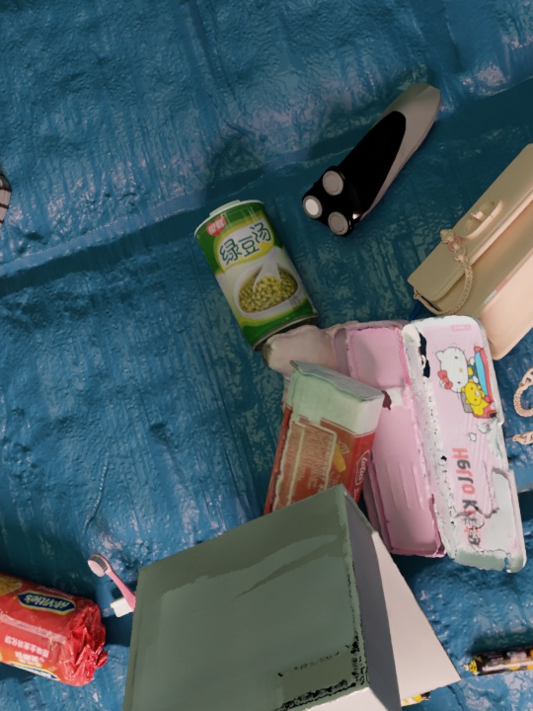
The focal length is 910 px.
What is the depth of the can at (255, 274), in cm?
79.5
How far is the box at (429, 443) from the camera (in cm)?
71.9
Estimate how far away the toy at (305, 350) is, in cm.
77.9
